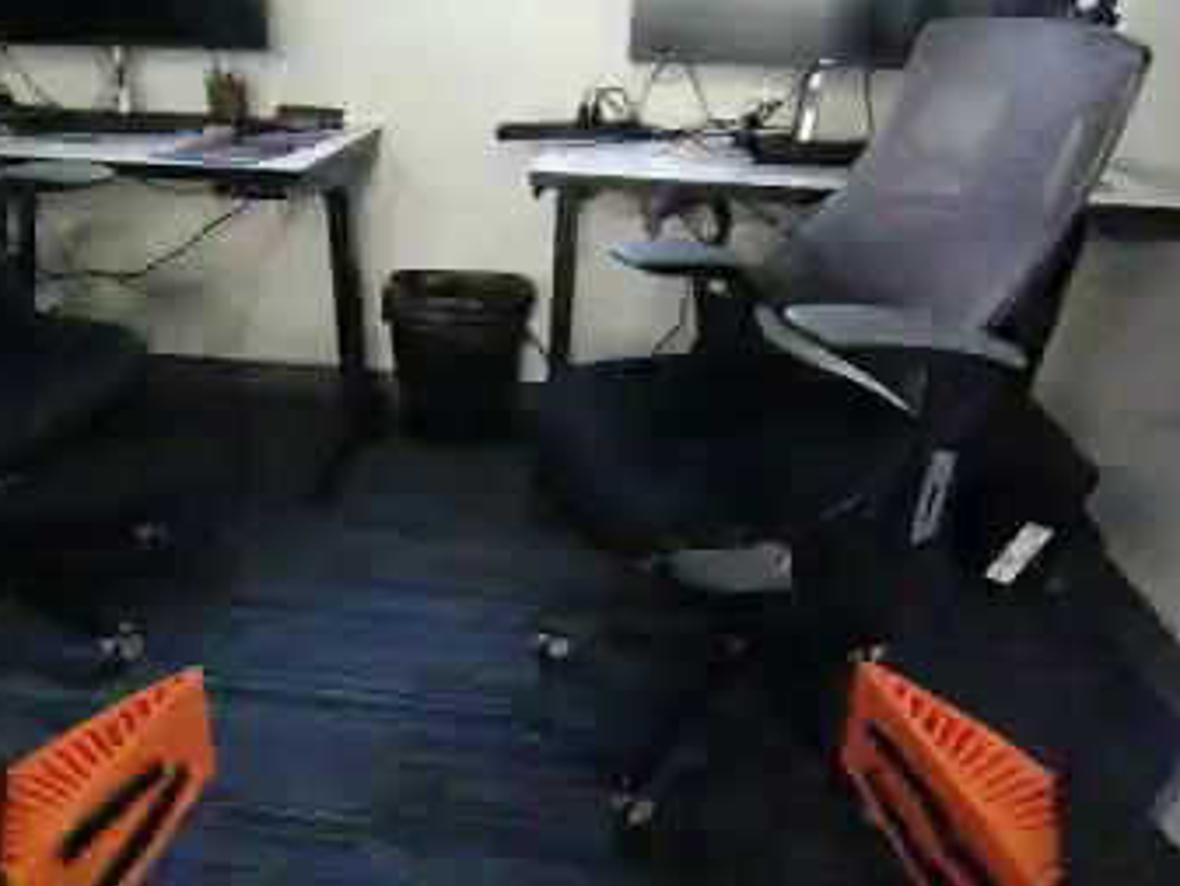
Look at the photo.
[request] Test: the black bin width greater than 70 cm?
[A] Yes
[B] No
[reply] B
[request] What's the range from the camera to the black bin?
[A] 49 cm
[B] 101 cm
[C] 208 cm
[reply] C
